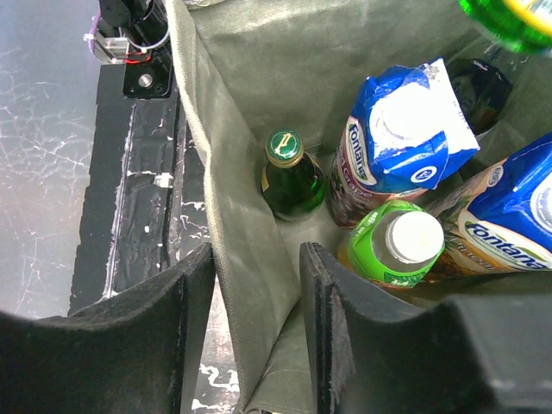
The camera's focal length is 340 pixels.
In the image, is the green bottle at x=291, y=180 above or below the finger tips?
The green bottle at x=291, y=180 appears above the finger tips in the image.
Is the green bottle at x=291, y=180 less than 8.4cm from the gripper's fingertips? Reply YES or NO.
NO.
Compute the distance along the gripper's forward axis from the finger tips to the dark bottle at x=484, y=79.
The dark bottle at x=484, y=79: 0.126m.
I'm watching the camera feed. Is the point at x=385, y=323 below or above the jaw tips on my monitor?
In the shot, the point at x=385, y=323 is below the jaw tips.
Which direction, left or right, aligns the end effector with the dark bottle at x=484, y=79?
I'm going with right.
